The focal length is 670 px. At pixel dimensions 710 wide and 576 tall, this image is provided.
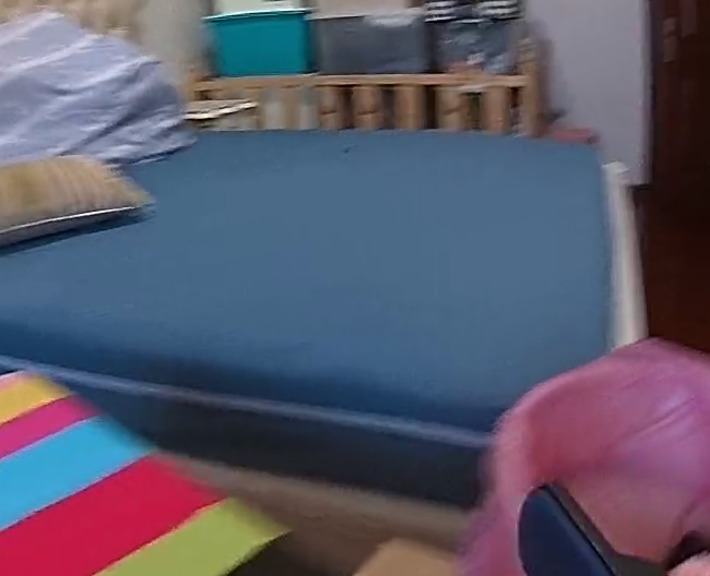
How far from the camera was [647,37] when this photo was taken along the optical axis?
3.228 m

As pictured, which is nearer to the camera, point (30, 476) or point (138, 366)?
point (30, 476)

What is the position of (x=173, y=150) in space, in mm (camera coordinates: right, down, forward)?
(-568, -443, 2054)

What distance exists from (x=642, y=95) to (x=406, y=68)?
1.430m

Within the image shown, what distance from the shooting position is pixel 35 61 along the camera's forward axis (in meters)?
1.637

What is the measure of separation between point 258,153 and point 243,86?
151.2 centimetres

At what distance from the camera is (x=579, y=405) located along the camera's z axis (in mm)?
395

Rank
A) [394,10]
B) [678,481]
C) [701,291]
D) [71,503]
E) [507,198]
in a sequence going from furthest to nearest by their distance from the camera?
1. [394,10]
2. [701,291]
3. [507,198]
4. [678,481]
5. [71,503]

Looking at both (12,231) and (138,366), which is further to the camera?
(12,231)

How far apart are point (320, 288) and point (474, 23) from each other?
7.508 ft

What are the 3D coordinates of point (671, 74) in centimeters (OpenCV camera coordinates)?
(168.3, -109.5, 312.1)

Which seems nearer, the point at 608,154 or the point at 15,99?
the point at 15,99

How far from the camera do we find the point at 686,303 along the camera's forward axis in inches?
92.00

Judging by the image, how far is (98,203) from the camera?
1.229 meters

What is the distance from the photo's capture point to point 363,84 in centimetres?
302.5

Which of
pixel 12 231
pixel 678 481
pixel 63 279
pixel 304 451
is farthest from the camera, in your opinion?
pixel 12 231

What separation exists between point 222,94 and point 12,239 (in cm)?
235.5

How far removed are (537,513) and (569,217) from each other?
3.978 feet

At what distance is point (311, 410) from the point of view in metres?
0.741

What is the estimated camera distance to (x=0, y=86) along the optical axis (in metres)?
1.519

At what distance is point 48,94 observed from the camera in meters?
1.627

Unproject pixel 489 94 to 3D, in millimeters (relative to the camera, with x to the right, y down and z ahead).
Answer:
(608, -841, 2837)

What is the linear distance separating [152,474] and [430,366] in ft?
1.390
